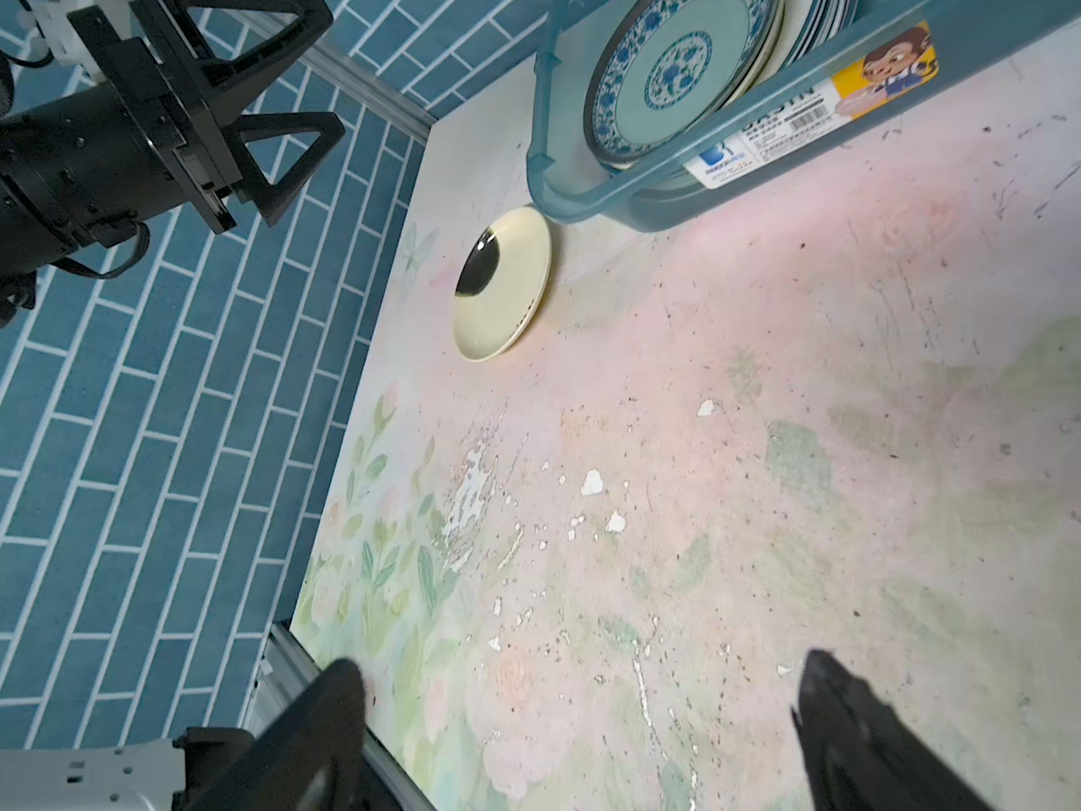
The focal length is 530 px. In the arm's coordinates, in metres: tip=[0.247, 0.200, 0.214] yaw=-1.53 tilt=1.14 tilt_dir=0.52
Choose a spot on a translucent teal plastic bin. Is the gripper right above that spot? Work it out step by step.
Translucent teal plastic bin: at (984, 4)
Going straight down, the gripper lands at: (906, 671)
Gap right in the image ≈ 0.108 m
Gap up in the image ≈ 0.240 m
Image right, in the arm's axes = (cos(yaw), sin(yaw)) = (cos(-1.53), sin(-1.53)) = (0.041, -0.999)
Image up, in the arm's axes = (-sin(yaw), cos(yaw)) = (0.999, 0.041)
Move = gap right * image right + gap up * image up = 0.108 * (0.041, -0.999) + 0.240 * (0.999, 0.041) = (0.244, -0.098) m
Target = tip + move = (0.247, 0.200) + (0.244, -0.098) = (0.491, 0.102) m
Distance to move = sqrt(0.244^2 + (-0.098)^2) = 0.263 m
Lined up (within 0.02 m)? 0.263 >= 0.02, so no
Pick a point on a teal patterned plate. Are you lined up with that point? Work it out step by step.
Teal patterned plate: at (682, 64)
Going straight down, the gripper lands at: (906, 671)
Gap right in the image ≈ -0.035 m
Gap up in the image ≈ 0.348 m
Image right, in the arm's axes = (cos(yaw), sin(yaw)) = (cos(-1.53), sin(-1.53)) = (0.041, -0.999)
Image up, in the arm's axes = (-sin(yaw), cos(yaw)) = (0.999, 0.041)
Move = gap right * image right + gap up * image up = -0.035 * (0.041, -0.999) + 0.348 * (0.999, 0.041) = (0.346, 0.049) m
Target = tip + move = (0.247, 0.200) + (0.346, 0.049) = (0.593, 0.249) m
Distance to move = sqrt(0.346^2 + 0.049^2) = 0.349 m
Lined up (within 0.02 m)? 0.349 >= 0.02, so no
